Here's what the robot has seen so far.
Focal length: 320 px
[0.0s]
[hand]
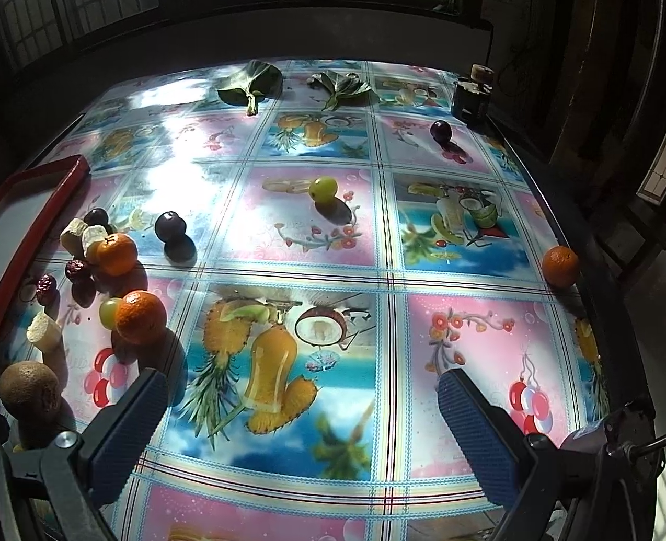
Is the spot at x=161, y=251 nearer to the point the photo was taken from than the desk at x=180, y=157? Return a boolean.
true
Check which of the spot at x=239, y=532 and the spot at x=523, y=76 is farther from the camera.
spot at x=523, y=76
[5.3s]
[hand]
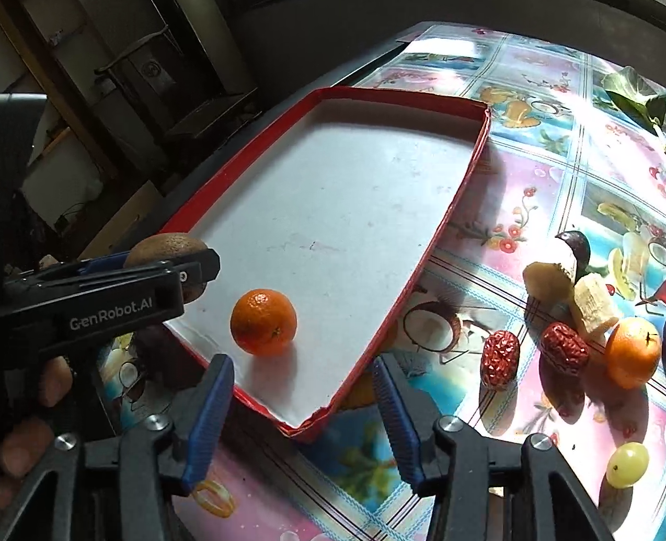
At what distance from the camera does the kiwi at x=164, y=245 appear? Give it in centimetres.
15.6
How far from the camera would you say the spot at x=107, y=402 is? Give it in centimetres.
18.5
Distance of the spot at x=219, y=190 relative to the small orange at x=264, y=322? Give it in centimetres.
17.0
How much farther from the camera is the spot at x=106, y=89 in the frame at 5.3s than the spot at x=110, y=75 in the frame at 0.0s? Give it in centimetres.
16.8
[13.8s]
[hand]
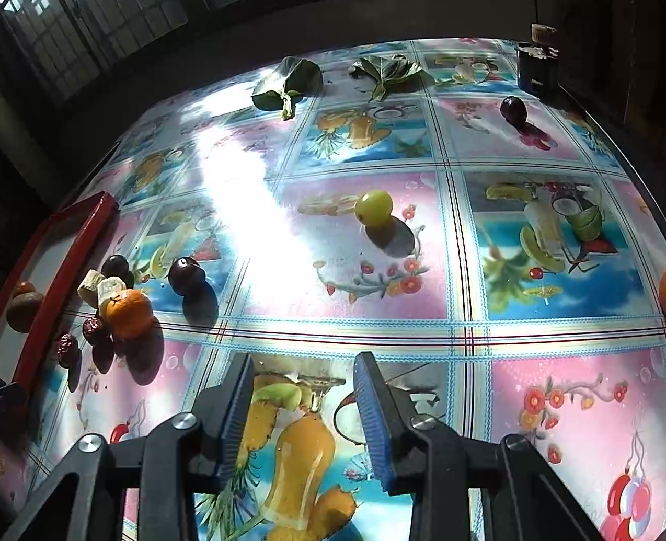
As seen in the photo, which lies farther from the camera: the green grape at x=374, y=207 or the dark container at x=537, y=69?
dark container
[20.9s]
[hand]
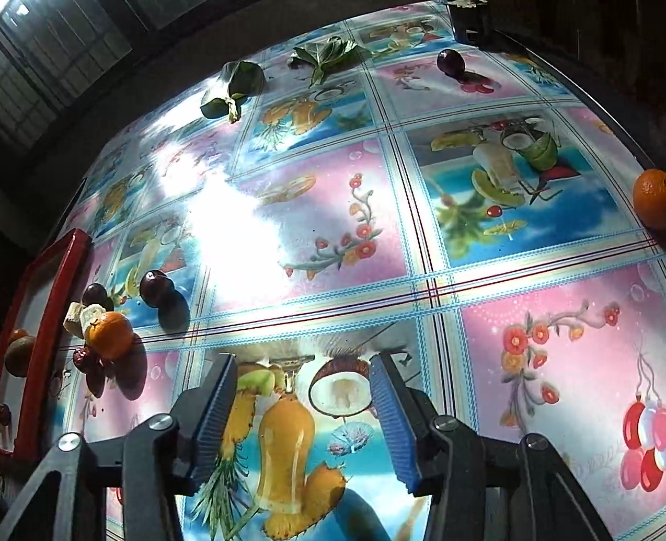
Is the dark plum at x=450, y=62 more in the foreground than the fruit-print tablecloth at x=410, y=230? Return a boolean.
false
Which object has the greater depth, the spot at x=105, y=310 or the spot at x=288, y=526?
spot at x=105, y=310
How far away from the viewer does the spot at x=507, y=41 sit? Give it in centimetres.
26.7
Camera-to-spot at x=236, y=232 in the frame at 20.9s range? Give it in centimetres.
22.4
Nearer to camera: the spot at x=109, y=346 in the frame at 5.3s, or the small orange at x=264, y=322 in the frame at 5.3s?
small orange at x=264, y=322 in the frame at 5.3s
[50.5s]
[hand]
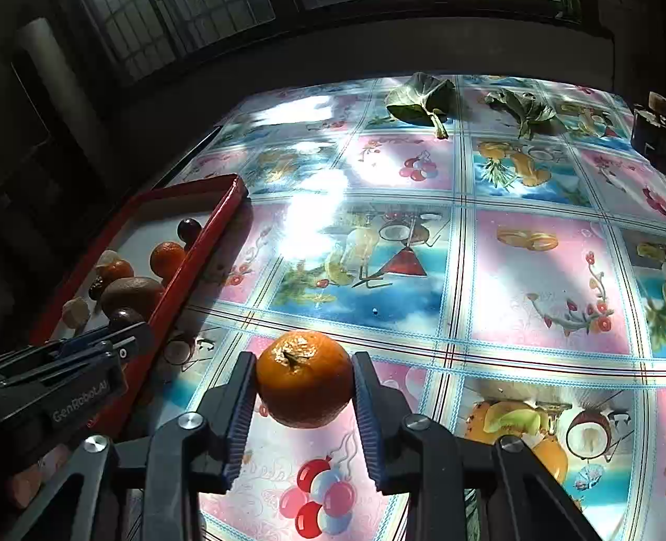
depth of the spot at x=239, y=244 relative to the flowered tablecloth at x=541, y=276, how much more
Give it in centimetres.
10.0
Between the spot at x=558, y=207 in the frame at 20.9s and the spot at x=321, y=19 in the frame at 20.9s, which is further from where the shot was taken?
spot at x=321, y=19 in the frame at 20.9s
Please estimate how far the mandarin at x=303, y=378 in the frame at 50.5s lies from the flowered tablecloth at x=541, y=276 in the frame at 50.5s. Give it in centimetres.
18.5
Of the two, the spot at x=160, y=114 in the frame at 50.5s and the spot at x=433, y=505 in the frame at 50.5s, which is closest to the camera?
spot at x=433, y=505 in the frame at 50.5s
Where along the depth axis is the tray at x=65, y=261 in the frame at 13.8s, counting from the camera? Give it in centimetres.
24.4
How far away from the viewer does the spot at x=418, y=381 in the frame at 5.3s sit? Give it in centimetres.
15.2
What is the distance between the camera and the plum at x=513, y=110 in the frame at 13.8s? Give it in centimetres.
24.5
